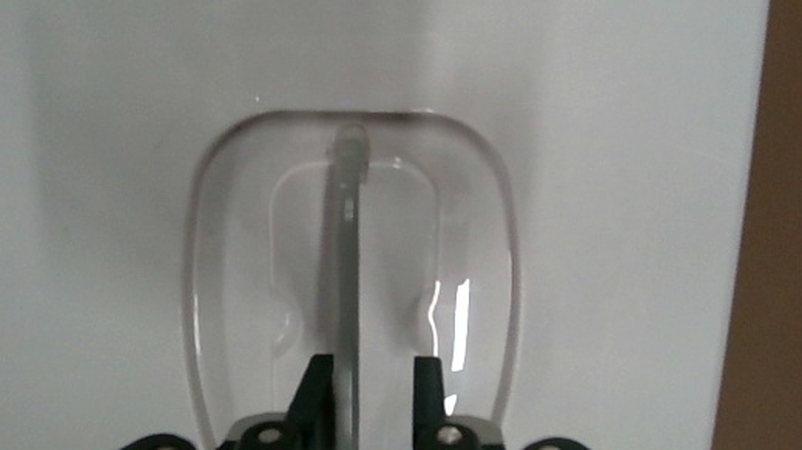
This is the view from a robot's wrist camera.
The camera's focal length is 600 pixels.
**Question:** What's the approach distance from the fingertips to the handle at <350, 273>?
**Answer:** 0.6 centimetres.

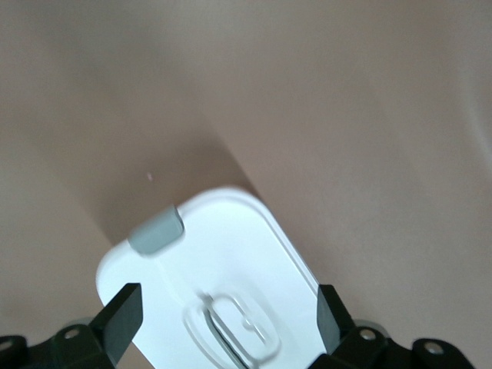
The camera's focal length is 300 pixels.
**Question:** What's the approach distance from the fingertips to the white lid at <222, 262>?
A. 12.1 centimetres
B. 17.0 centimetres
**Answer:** B.

